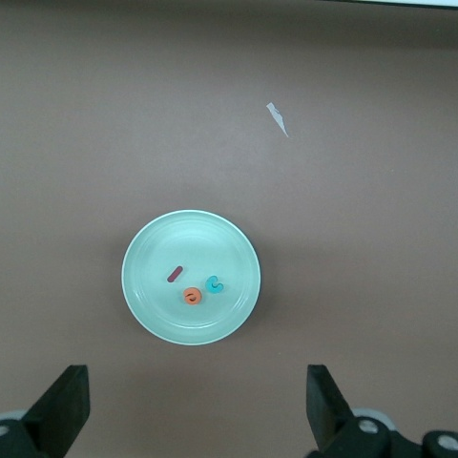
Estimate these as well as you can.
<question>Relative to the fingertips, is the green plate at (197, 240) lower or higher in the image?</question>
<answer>higher</answer>
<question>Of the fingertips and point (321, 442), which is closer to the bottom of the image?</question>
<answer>point (321, 442)</answer>
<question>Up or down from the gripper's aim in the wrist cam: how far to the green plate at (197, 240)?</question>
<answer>up by 1.8 cm</answer>
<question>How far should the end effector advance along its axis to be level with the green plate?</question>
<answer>37.9 cm</answer>
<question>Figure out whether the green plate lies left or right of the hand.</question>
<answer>left</answer>
